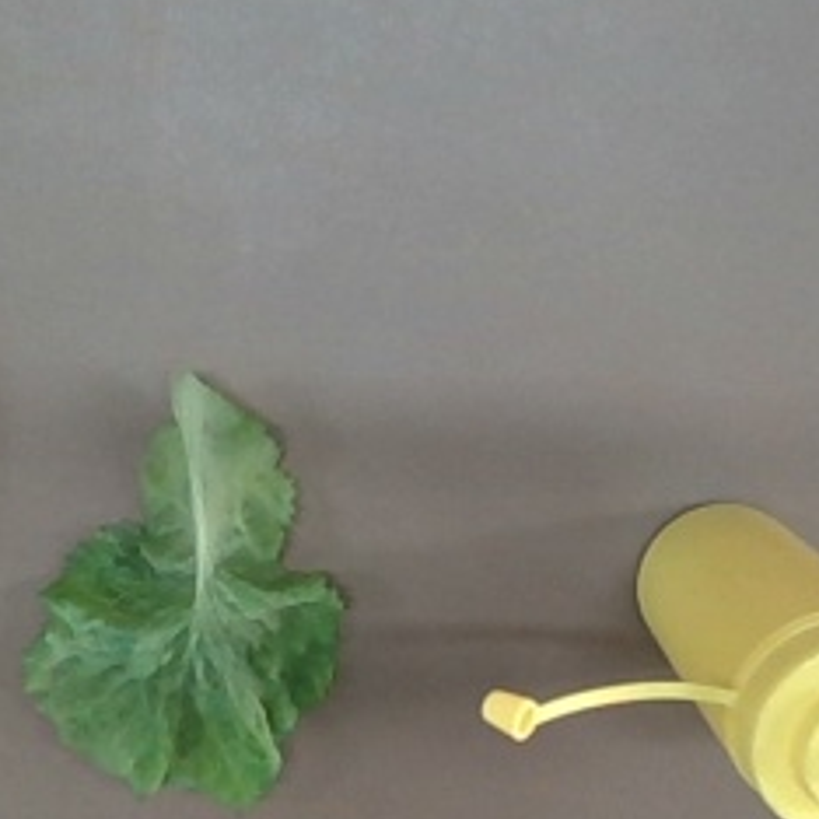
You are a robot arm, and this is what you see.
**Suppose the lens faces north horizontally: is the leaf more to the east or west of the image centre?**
West.

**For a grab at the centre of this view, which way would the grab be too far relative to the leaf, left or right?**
Right.

